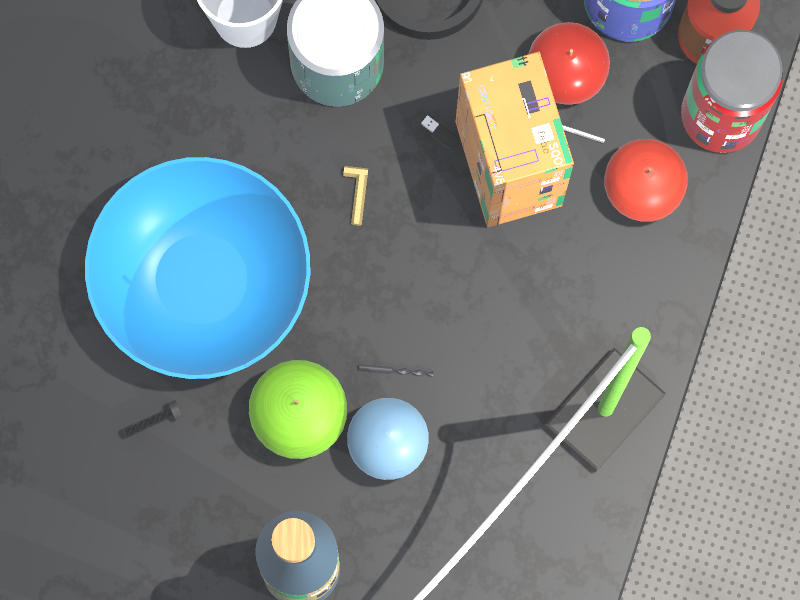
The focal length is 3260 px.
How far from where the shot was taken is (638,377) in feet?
8.286

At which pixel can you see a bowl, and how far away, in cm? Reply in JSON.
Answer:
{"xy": [197, 268], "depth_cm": 254.9}

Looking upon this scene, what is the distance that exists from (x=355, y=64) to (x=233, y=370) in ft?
0.823

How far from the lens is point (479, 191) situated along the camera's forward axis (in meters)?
2.536

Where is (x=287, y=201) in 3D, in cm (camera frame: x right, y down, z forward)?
(-8.7, -7.6, 250.7)

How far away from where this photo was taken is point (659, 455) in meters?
2.530

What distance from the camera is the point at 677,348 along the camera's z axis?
254.5 cm

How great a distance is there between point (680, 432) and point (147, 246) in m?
1.082

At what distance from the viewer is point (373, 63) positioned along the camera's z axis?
8.174 feet

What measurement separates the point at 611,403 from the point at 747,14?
0.315 meters

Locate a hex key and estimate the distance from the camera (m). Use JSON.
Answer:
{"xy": [359, 191], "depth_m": 2.557}

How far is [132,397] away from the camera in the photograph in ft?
8.320

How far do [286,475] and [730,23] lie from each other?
0.488 m

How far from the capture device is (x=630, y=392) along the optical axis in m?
2.523

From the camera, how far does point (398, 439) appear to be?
2.469m

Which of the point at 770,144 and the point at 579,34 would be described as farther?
the point at 770,144

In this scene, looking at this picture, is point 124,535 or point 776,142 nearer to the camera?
point 124,535

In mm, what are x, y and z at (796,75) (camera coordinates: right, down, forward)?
(433, -245, 3558)
